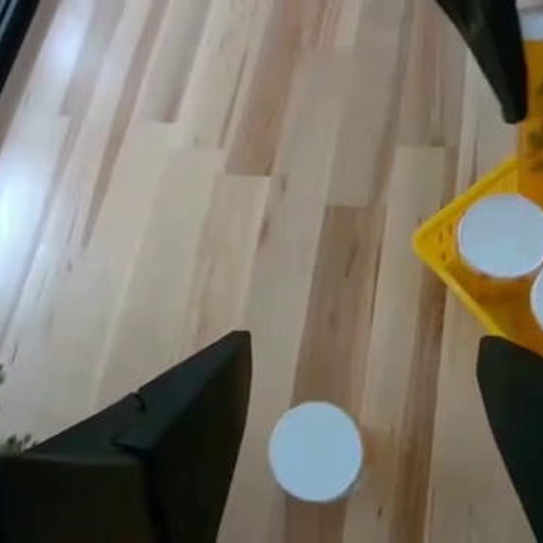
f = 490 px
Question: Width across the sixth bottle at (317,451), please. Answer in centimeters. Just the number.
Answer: 4.5

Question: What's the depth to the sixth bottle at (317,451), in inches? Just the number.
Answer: 9.0

